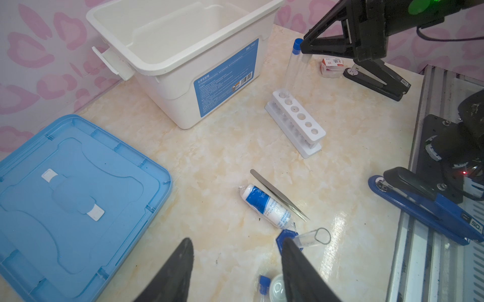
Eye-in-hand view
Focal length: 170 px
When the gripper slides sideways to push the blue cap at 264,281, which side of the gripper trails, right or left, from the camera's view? left
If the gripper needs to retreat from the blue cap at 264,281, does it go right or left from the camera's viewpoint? left
